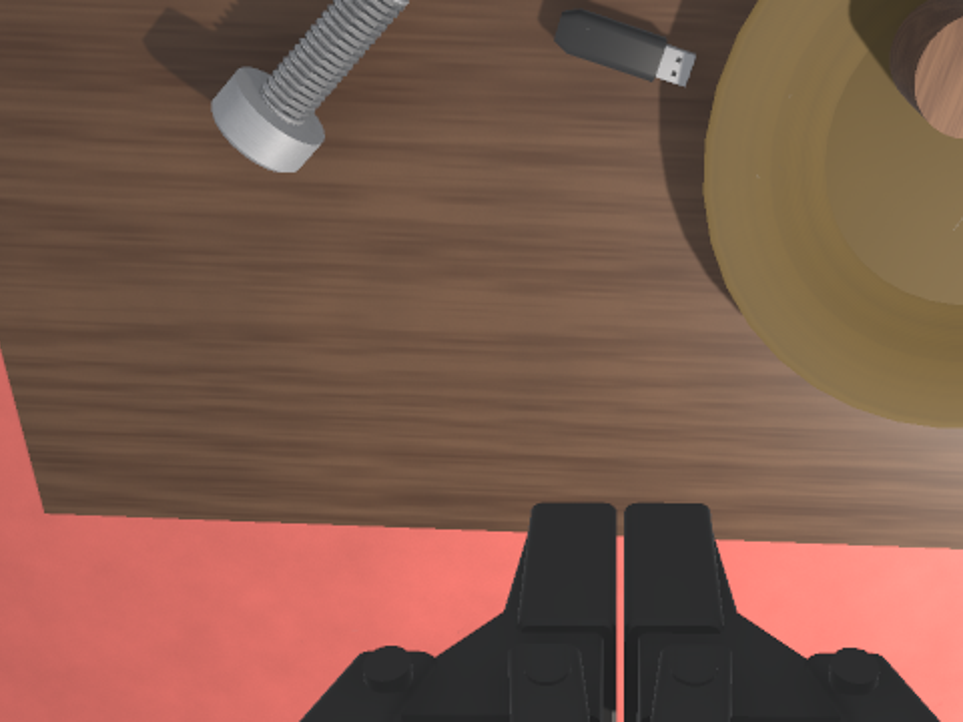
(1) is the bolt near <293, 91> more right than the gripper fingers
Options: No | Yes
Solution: No
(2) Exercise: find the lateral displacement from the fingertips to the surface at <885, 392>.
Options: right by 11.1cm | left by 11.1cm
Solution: right by 11.1cm
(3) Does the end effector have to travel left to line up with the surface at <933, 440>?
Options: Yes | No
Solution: No
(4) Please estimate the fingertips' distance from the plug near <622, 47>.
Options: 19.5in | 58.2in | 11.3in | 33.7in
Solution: 11.3in
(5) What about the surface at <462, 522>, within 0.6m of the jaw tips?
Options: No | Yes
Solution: Yes
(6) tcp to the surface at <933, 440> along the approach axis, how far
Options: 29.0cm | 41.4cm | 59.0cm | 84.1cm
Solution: 29.0cm
